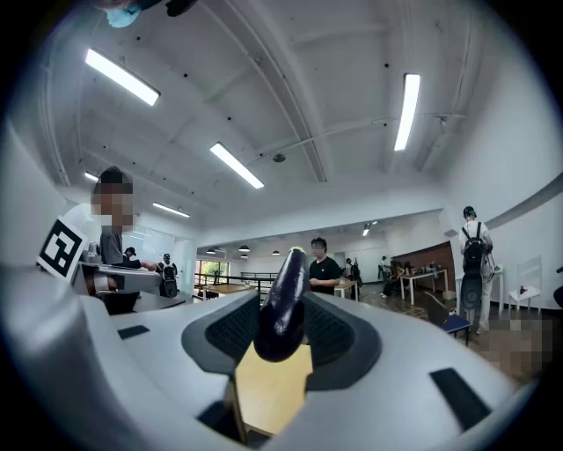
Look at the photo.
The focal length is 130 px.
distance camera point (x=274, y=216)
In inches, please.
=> About 154 inches.
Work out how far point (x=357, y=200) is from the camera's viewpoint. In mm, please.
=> Looks like 3018 millimetres.
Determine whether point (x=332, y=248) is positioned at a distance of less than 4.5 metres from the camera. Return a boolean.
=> False
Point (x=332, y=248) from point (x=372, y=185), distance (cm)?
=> They're about 373 centimetres apart.
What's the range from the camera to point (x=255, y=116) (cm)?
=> 202 centimetres, roughly.
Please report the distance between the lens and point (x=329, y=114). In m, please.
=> Point (x=329, y=114) sits about 1.87 metres away.
